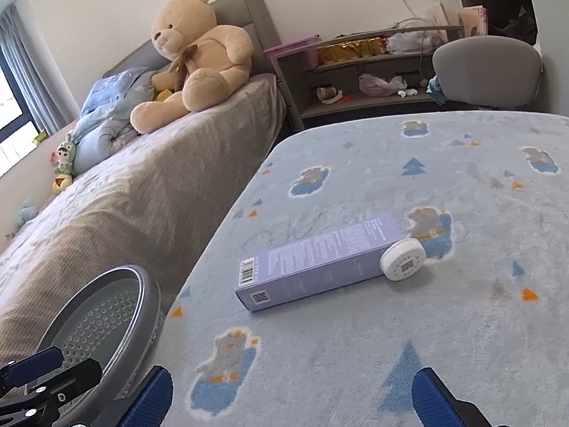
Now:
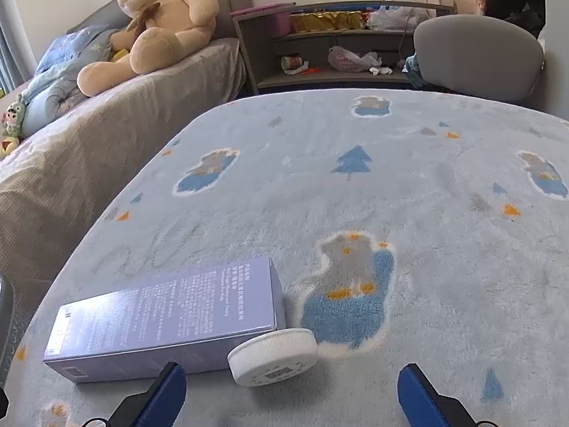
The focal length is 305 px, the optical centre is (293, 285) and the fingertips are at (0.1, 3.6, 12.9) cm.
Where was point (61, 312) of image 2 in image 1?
[239, 264]
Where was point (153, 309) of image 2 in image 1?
[327, 244]
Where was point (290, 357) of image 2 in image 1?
[415, 250]
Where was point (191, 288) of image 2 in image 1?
[348, 232]
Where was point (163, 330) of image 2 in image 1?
[339, 252]
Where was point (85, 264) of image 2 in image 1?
[228, 246]
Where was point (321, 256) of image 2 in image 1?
[409, 220]
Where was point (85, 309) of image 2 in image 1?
[268, 254]
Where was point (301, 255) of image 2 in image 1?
[397, 221]
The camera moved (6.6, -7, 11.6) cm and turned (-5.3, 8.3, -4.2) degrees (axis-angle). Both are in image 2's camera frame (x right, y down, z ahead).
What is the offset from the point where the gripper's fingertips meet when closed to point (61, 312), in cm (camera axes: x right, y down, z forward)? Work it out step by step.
Match in image 1: (239, 264)
Lens distortion: too large to triangulate
Estimated depth ≈ 15.7 cm
Right of the camera ≈ -15.2 cm
Down from the camera ≈ 1.8 cm
From the fingertips = (right, down, depth) − fingertips = (-15.2, 1.8, 15.7) − (0.1, 3.6, 12.9) = (-15.3, -1.8, 2.8) cm
Between the fingers? no
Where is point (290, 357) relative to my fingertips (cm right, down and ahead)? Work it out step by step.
Match in image 1: (415, 250)
Lens distortion: small
Without the rotation = (415, 250) rotated by (5.3, -8.3, 4.2) degrees = (371, 231)
Shift in y = 231 − 357 = -126 px
Pixels from centre = 231 − 285 = -54 px
Depth = (focal length × move down − pixels from centre × move ahead) / shift = (305 × (-7) − (-54) × 11.6) / (-126) = (-2135 − (-626.4)) / (-126) = -1508.6 / (-126) = 12.0 cm
Right of the camera = (x − centre x) × depth / focal length = (290 − 293) × 12.0 / 305 = -0.1 cm
Down from the camera = (y − centre y) × depth / focal length = (357 − 285) × 12.0 / 305 = 2.8 cm
From the fingertips = (right, down, depth) − fingertips = (-0.1, 2.8, 12.0) − (0.1, 3.6, 12.9) = (-0.2, -0.8, -0.9) cm
Between the fingers? yes
